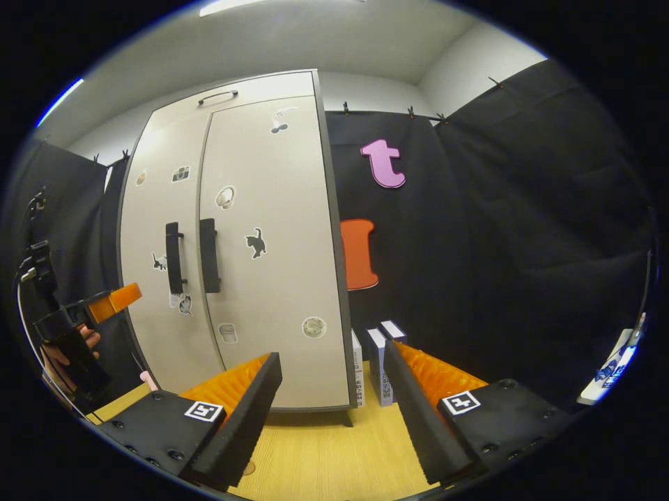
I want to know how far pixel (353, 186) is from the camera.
34.1 in
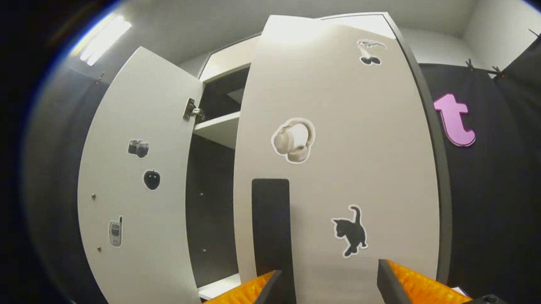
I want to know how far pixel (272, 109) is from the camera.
10.1 in
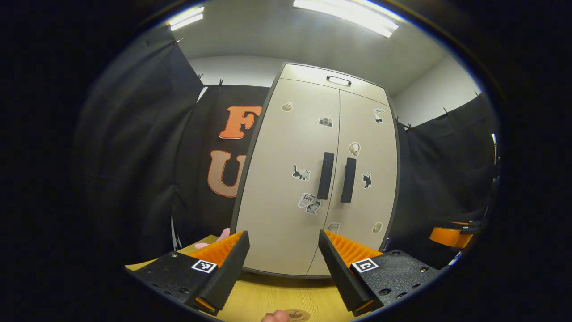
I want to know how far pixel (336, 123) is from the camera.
17.2 in
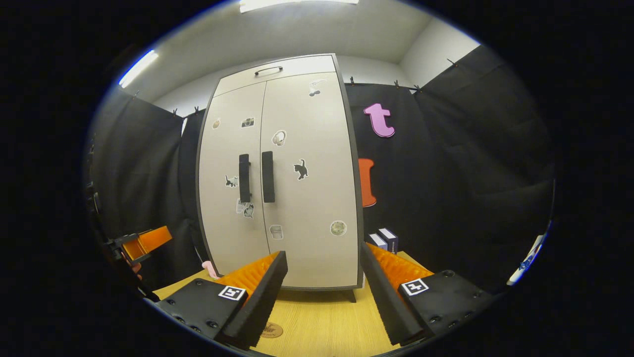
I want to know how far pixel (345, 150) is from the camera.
14.9 in
